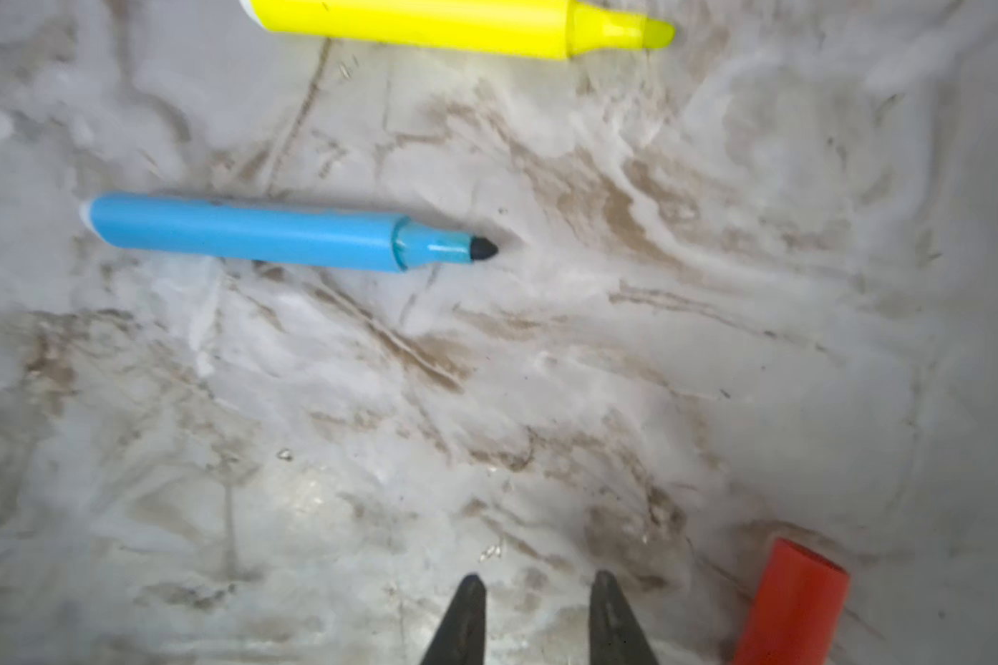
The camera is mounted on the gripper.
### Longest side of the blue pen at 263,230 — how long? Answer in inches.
4.7 inches

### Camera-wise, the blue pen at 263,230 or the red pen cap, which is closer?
the red pen cap

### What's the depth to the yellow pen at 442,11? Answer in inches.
5.1 inches

